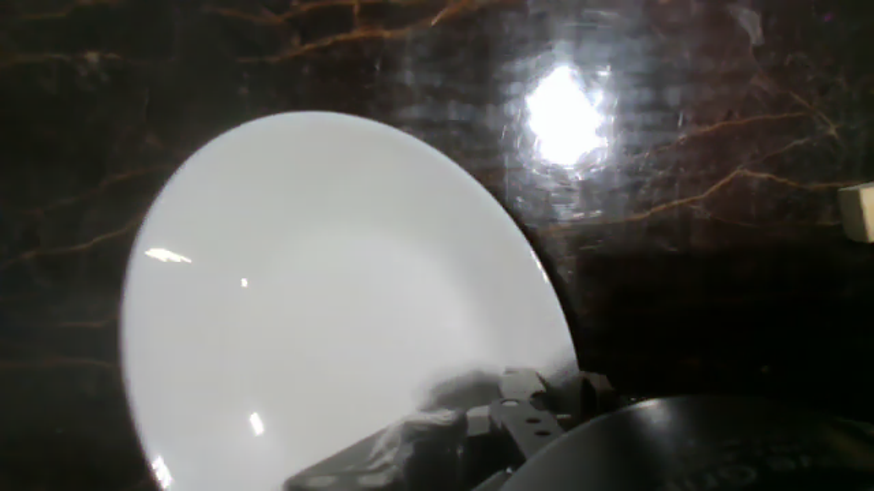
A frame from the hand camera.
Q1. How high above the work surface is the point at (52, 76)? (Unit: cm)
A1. about 0 centimeters

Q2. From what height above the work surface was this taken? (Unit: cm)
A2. about 26 centimeters

